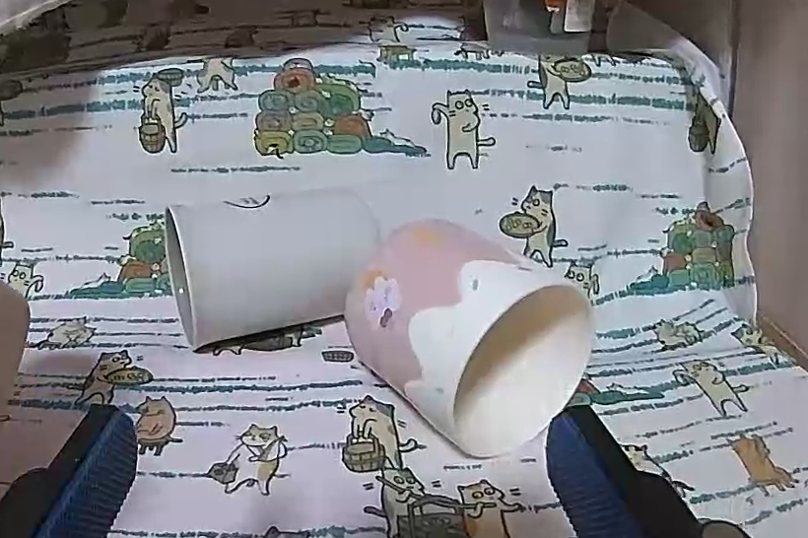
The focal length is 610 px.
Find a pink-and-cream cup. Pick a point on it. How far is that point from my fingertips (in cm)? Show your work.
Where the fingertips would meet: at (347, 414), depth ~ 12.9 cm
Pink-and-cream cup: at (449, 358), depth ~ 22.0 cm
Ahead = object depth - fingertip depth = 22.0 - 12.9 = 9.1 cm
Right of the fingertips ~ 3.9 cm
Down from the fingertips ~ 0.5 cm
Total distance = sqrt(ahead**2 + right**2 + down**2) = sqrt(9.1**2 + 3.9**2 + 0.5**2) = 9.9 cm
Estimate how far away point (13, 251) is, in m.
0.40
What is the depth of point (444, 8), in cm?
48.2
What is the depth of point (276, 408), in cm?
28.1
